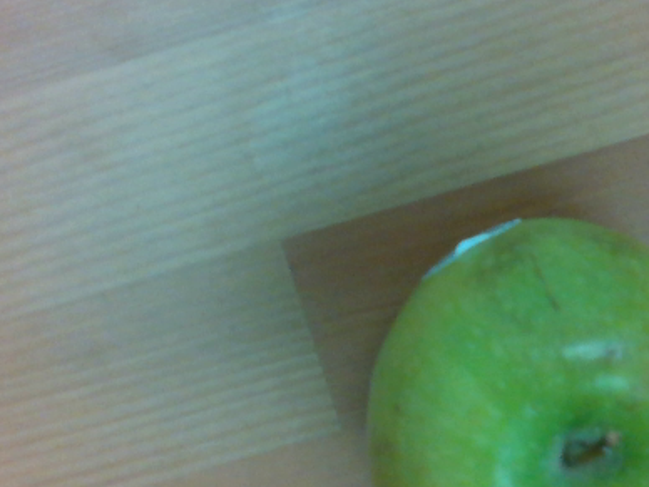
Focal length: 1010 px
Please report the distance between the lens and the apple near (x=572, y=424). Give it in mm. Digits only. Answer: 150
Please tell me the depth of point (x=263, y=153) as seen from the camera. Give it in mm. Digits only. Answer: 192
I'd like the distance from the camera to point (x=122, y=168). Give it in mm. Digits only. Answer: 193
